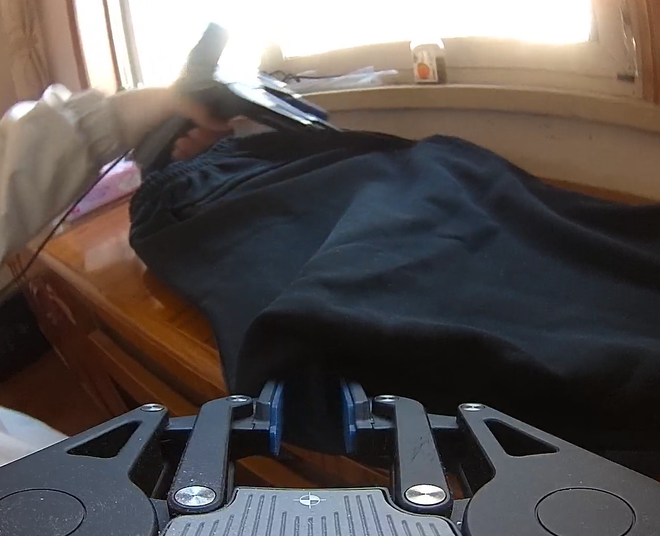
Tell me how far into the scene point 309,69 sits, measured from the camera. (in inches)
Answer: 27.3 in
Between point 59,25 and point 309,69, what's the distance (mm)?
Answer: 1200 mm
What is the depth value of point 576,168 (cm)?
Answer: 41.6 cm
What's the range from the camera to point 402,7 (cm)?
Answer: 55.0 cm
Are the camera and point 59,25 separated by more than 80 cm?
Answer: Yes
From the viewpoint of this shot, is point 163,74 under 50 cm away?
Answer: No
